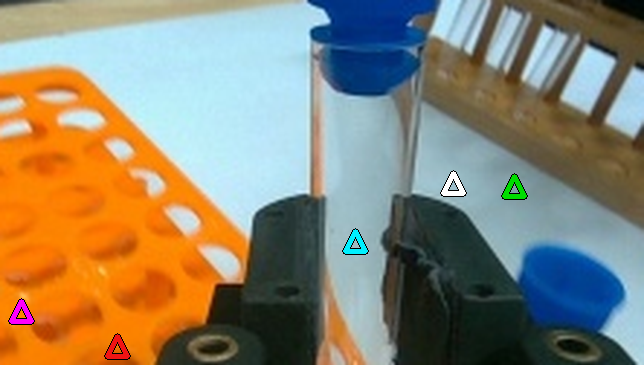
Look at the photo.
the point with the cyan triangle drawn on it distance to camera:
7.9 centimetres
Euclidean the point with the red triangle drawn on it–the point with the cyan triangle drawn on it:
10.0 centimetres
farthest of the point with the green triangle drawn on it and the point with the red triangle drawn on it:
the point with the green triangle drawn on it
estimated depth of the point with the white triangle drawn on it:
34.1 centimetres
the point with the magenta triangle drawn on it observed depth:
15.8 centimetres
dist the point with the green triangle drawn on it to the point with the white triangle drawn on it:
3.7 centimetres
